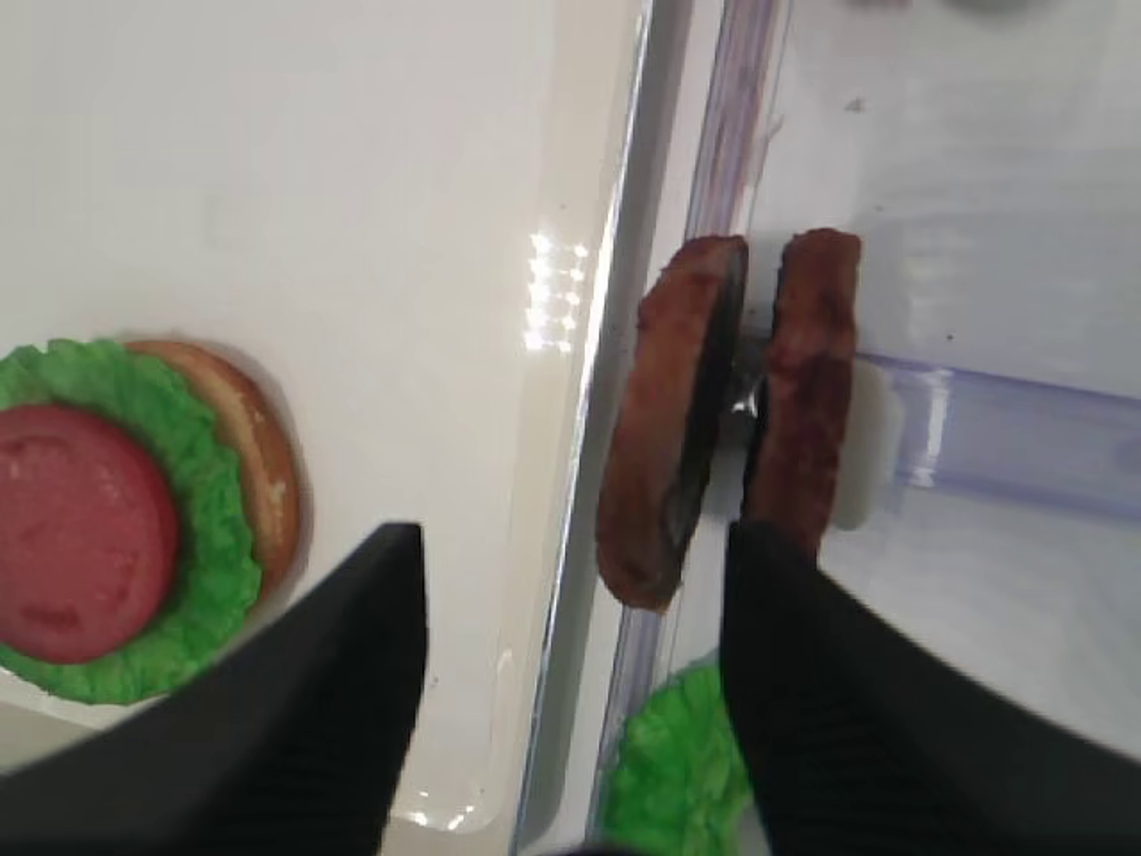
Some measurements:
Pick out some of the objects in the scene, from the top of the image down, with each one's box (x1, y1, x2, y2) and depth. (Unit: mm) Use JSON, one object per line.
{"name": "white tray", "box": [0, 0, 638, 847], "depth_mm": 265}
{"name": "clear plastic container", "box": [595, 0, 1141, 802], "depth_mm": 230}
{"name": "green lettuce leaf", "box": [0, 341, 260, 704], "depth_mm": 273}
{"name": "brown burger bun", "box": [127, 341, 301, 599], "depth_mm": 269}
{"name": "red tomato slice", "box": [0, 405, 178, 663], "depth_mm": 269}
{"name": "green lettuce leaf", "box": [603, 665, 751, 856], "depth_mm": 260}

